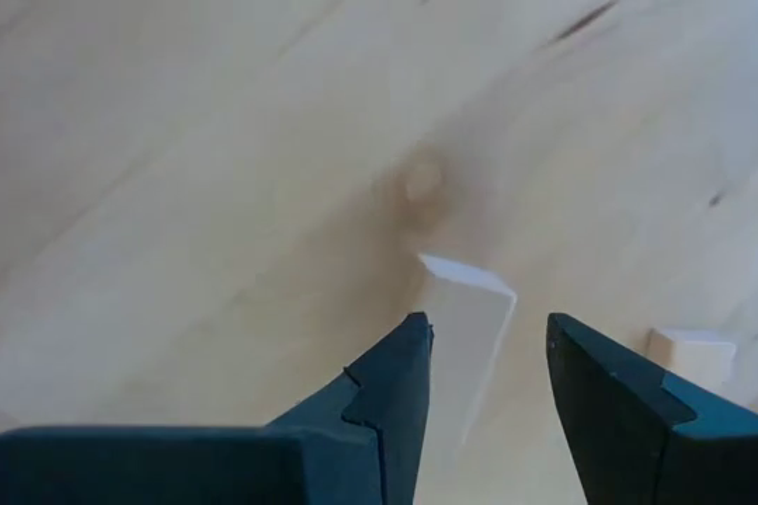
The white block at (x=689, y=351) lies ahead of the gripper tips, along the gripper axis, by 6.8 cm.
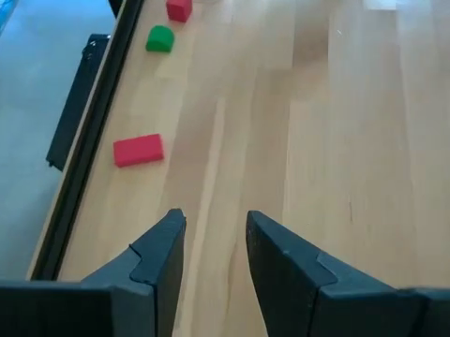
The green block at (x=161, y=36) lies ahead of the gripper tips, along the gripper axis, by 38.5 cm.
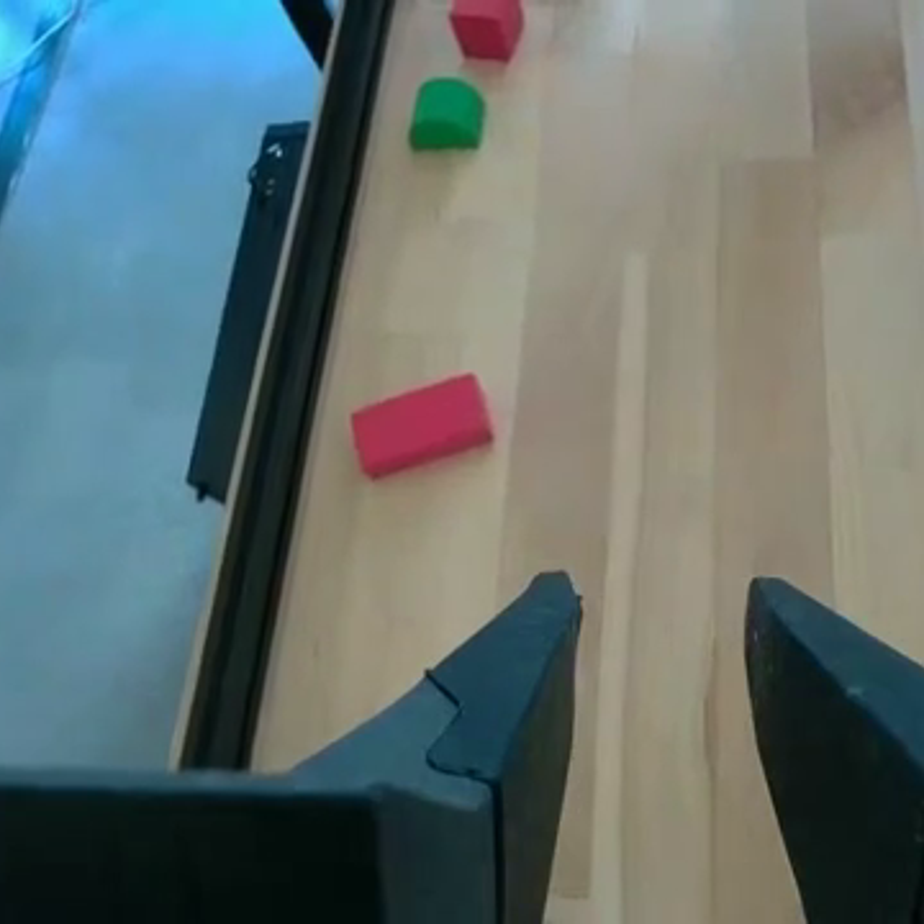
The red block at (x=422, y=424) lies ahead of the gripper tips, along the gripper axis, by 26.6 cm.
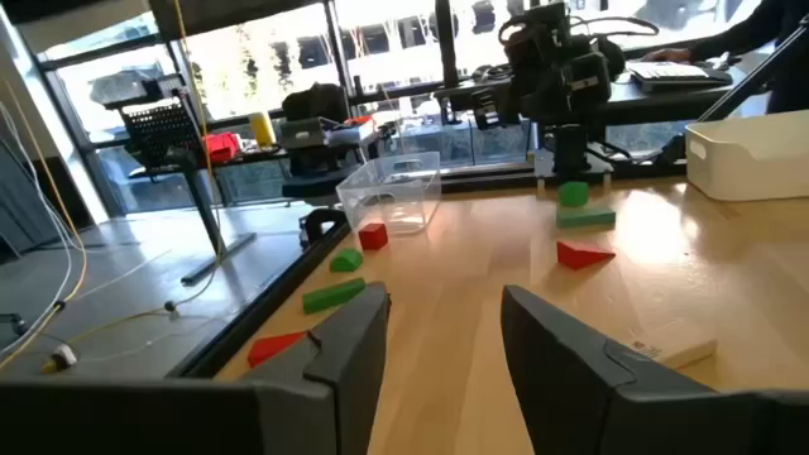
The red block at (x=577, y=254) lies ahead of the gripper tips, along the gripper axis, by 33.0 cm.
